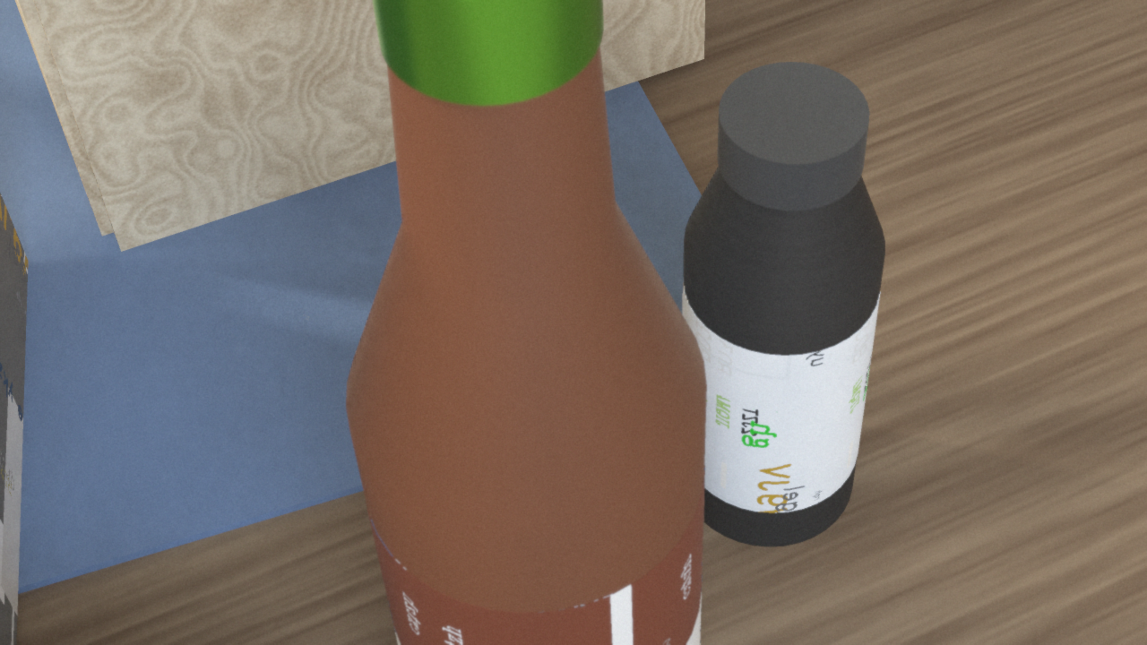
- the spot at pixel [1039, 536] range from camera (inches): 17.0
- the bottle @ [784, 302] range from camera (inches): 14.4
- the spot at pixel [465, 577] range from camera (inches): 11.2
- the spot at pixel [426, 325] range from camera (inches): 10.2
